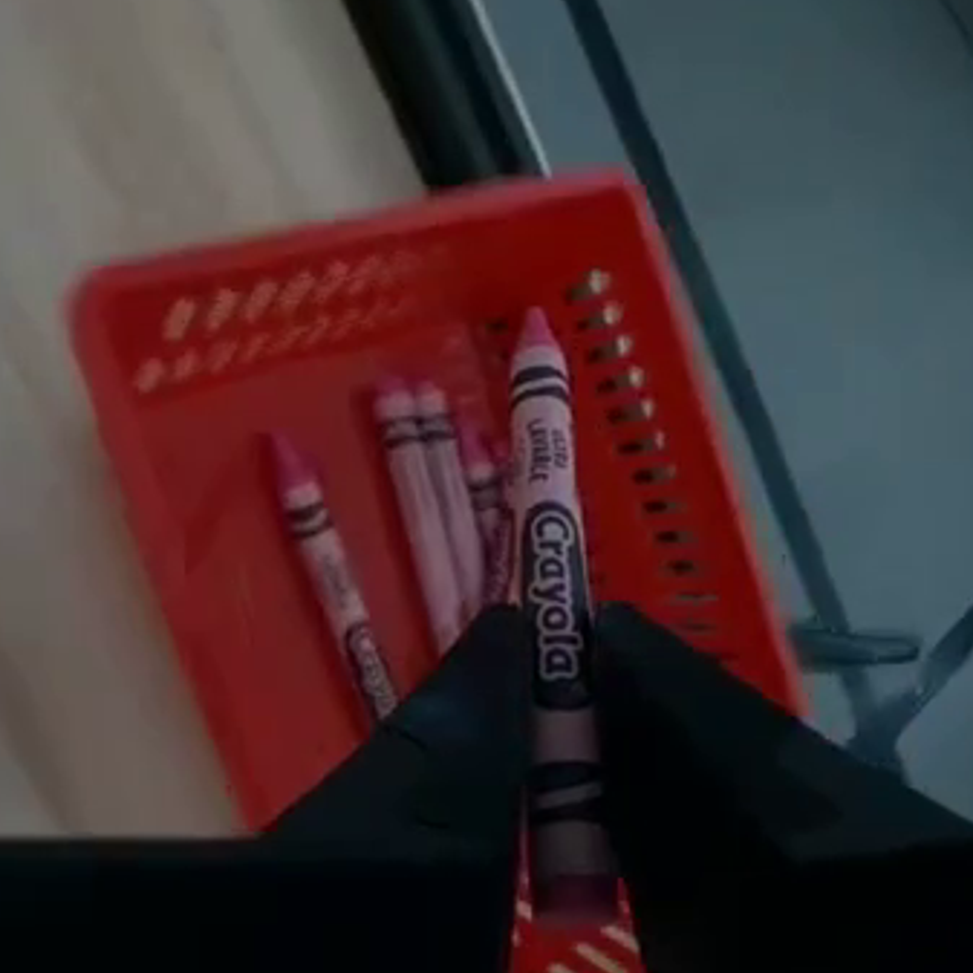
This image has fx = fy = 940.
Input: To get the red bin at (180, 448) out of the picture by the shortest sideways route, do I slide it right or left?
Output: left
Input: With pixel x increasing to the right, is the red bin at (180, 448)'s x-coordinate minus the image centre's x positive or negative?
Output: negative
